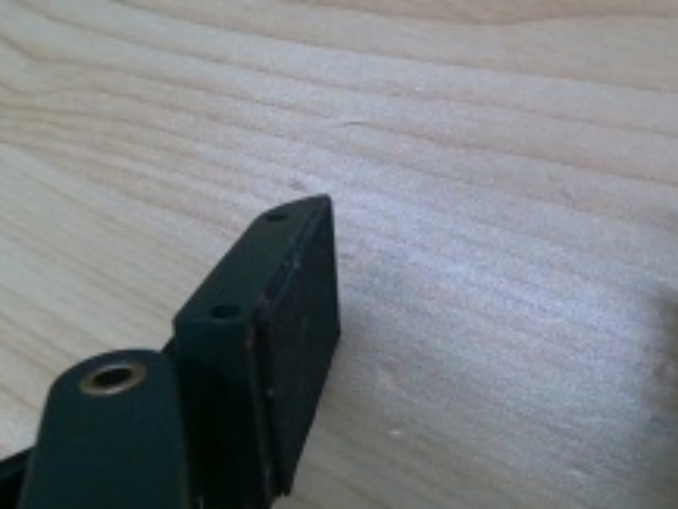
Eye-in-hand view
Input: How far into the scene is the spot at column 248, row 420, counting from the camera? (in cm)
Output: 7.1
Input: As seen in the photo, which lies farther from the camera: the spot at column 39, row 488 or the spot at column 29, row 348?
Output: spot at column 29, row 348
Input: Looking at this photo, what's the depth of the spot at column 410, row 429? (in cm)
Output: 10.0
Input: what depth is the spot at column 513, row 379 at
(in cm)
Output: 10.0
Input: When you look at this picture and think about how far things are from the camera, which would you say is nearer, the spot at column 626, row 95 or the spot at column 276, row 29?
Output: spot at column 626, row 95
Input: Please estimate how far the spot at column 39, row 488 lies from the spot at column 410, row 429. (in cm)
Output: 5.4
